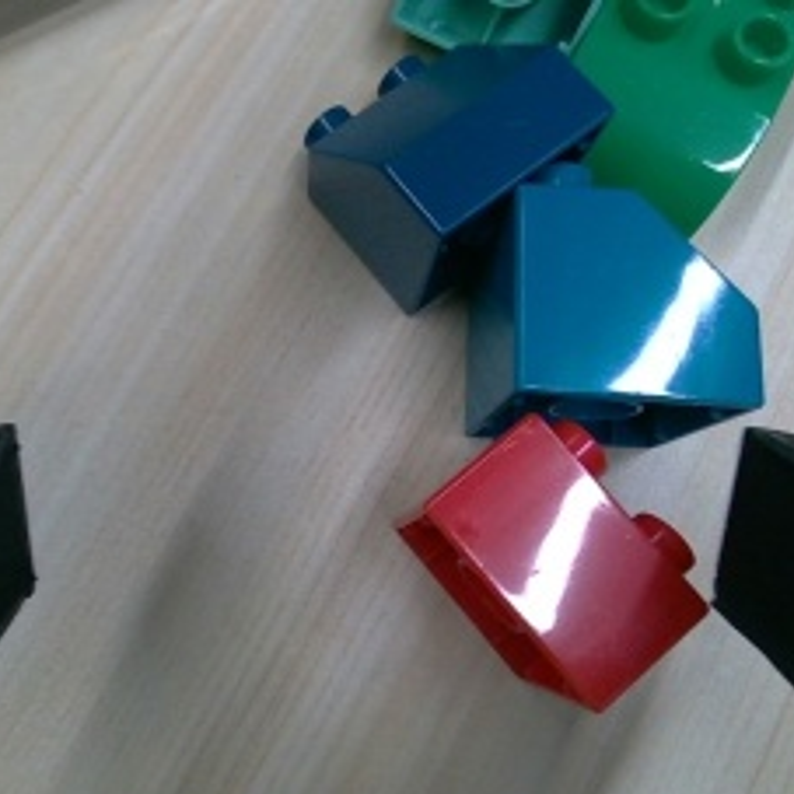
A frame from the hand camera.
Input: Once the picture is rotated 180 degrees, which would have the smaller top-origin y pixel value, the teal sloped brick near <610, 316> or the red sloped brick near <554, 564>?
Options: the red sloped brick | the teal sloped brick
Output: the red sloped brick
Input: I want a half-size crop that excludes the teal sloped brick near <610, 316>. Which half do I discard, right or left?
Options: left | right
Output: right
